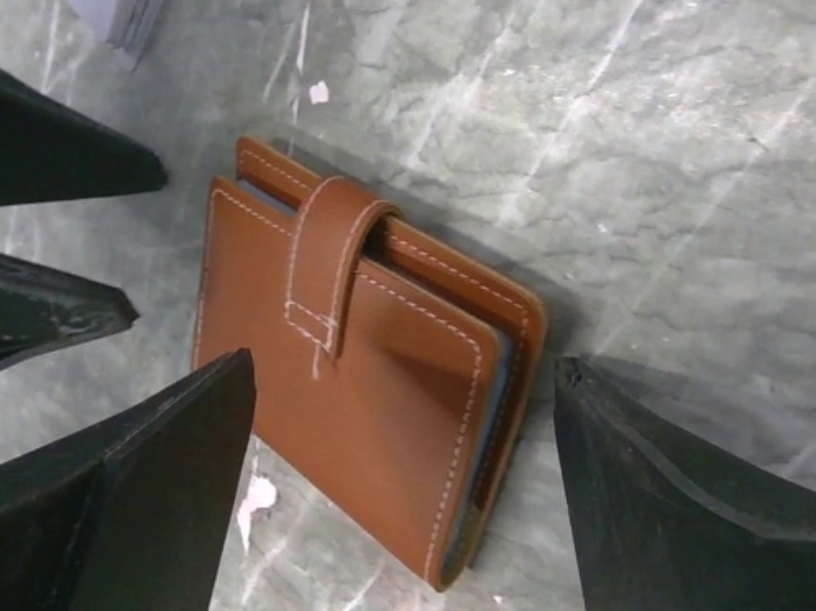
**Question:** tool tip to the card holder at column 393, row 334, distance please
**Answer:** 1.3 cm.

